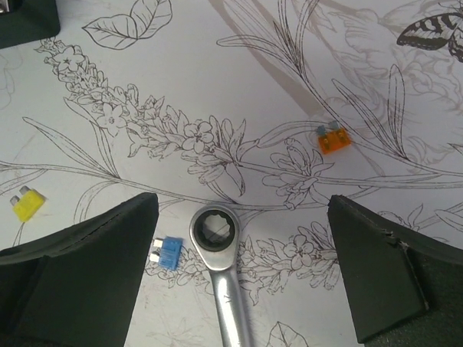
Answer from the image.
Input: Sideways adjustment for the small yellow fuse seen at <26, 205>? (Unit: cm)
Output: Left 14.7 cm.
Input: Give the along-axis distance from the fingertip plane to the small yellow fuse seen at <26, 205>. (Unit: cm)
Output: 2.8 cm.
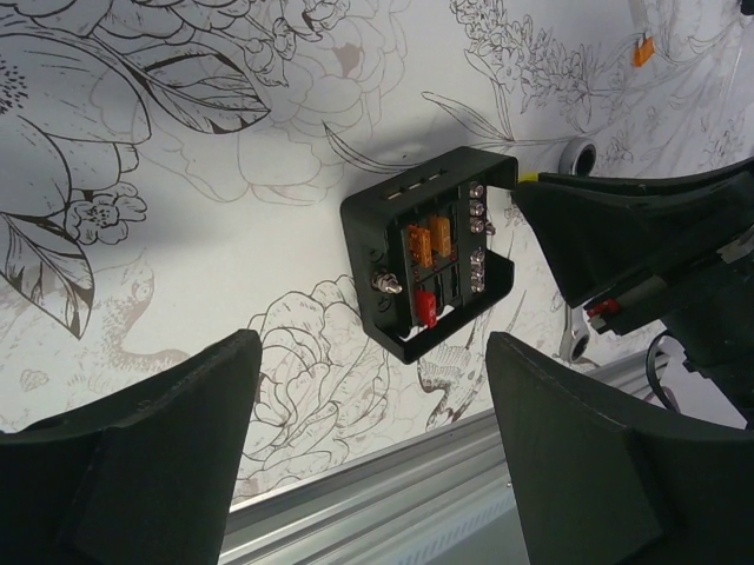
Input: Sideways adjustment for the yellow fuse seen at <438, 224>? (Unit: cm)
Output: Right 3.4 cm.
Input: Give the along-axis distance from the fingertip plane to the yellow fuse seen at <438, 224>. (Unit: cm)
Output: 7.4 cm.
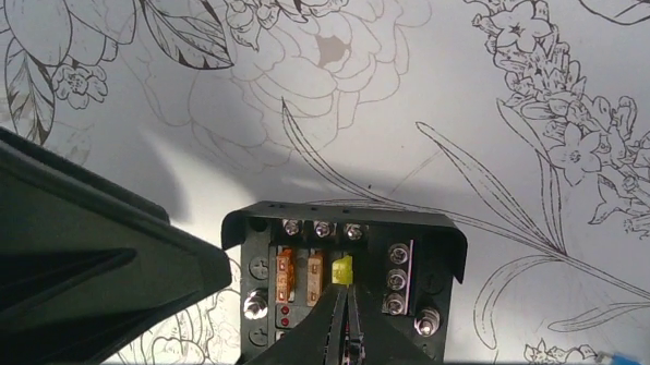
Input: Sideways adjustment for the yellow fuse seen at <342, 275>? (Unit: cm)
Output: Right 0.2 cm.
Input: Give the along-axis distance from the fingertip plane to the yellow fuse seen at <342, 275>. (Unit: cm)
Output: 1.0 cm.
